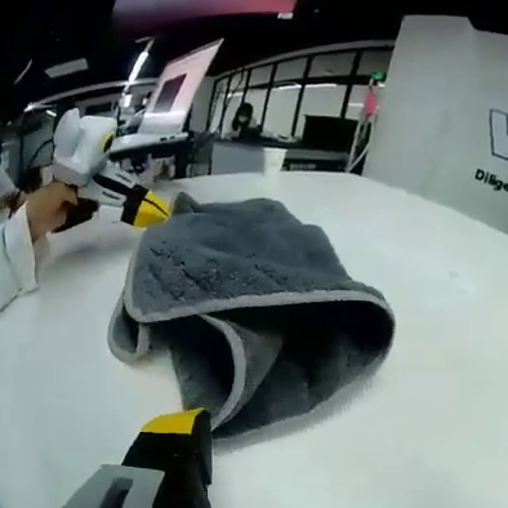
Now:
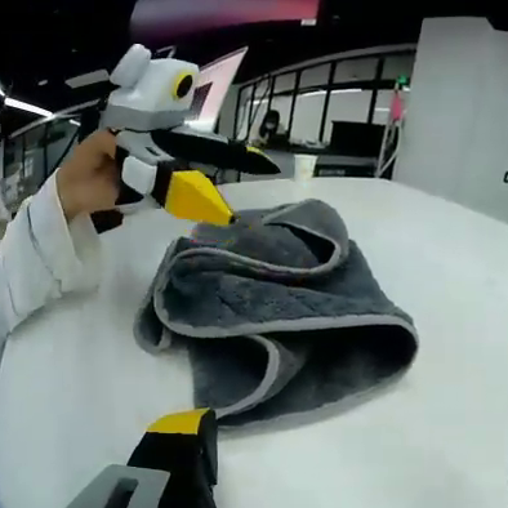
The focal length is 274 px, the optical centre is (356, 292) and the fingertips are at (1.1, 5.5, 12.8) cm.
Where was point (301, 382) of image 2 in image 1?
[282, 385]
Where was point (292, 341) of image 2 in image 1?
[261, 324]
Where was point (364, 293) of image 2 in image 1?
[332, 270]
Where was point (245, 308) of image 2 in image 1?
[211, 283]
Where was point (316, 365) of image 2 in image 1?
[296, 364]
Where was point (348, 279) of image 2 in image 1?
[316, 257]
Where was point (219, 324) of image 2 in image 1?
[186, 302]
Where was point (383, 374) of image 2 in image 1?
[360, 361]
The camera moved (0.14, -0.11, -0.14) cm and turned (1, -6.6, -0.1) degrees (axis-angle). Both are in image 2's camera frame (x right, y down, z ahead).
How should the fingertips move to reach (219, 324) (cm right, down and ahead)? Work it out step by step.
Match in image 1: (186, 302)
Lens distortion: too large to triangulate
Depth by eye ≈ 15.6 cm
Right of the camera ≈ -8.6 cm
Down from the camera ≈ 2.0 cm
Offset = (right, down, depth) - fingertips = (-8.6, 2.0, 15.6) - (1.1, 5.5, 12.8) = (-9.7, -3.5, 2.8) cm
Is that point where the fingertips would close? no
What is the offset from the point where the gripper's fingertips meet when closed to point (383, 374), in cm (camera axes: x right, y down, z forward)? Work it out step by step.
Match in image 1: (360, 361)
Lens distortion: small
Corrected for the turn = (360, 361) rotated by (-1, 6.6, 0.1) degrees = (392, 367)
Disparity in x = 392 - 383 = 9 px, too small to triangulate
Depth by eye ≈ 18.4 cm
Right of the camera ≈ 1.9 cm
Down from the camera ≈ 5.7 cm
Offset = (right, down, depth) - fingertips = (1.9, 5.7, 18.4) - (1.1, 5.5, 12.8) = (0.8, 0.2, 5.6) cm
Is that point where the fingertips would close? no
